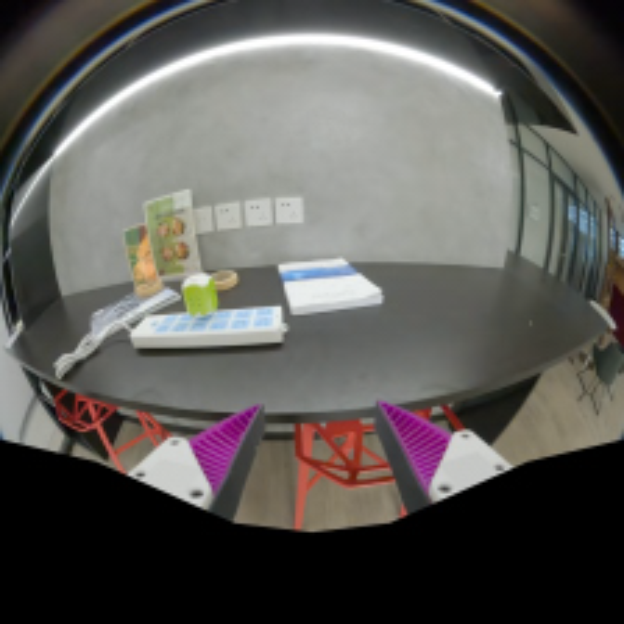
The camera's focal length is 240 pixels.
Input: Do you have the long dark table in sight? Reply YES or NO.
Output: YES.
